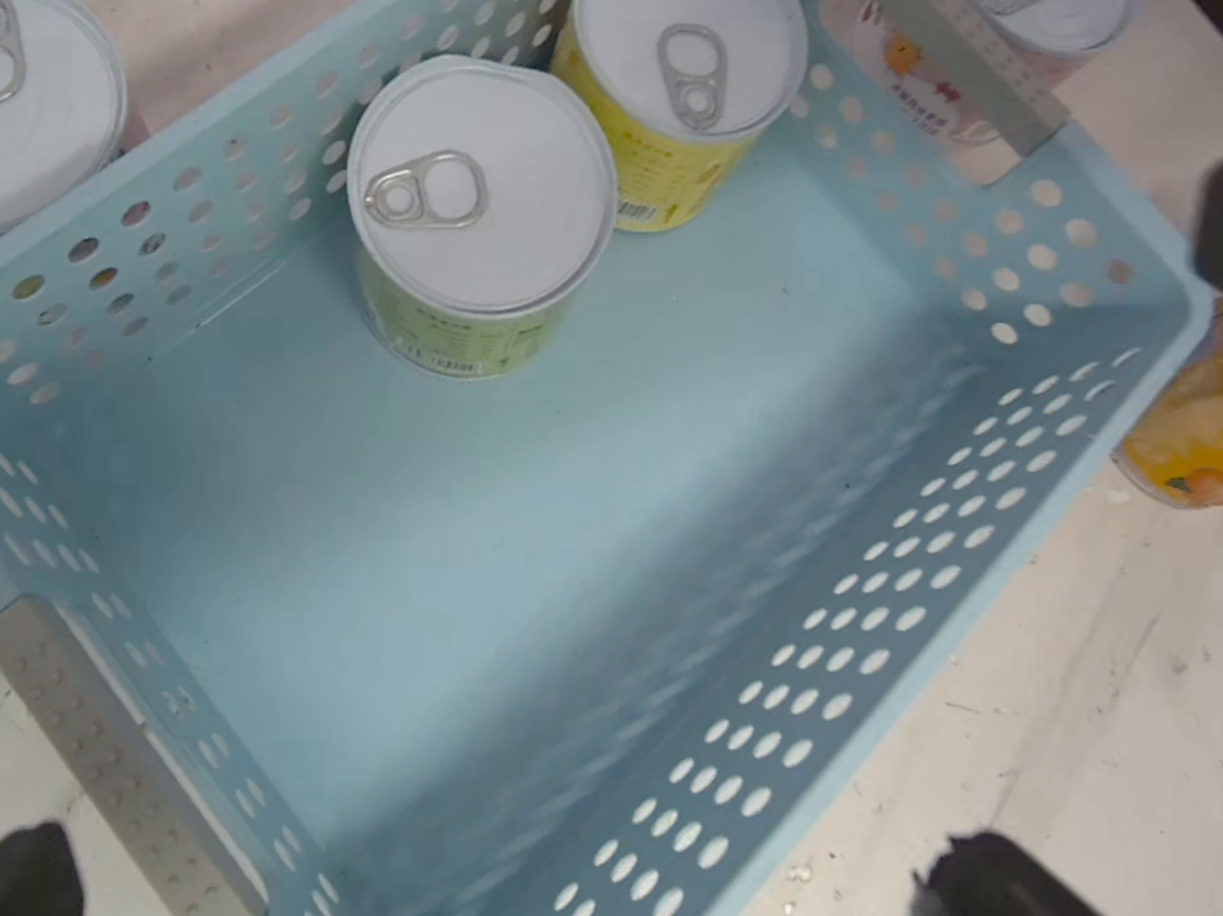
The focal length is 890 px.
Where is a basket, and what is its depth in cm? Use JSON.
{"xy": [462, 668], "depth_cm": 27.2}
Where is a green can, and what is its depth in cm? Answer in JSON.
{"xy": [479, 188], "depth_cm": 24.7}
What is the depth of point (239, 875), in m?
0.182
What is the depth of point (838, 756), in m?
0.200
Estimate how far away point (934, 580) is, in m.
0.233
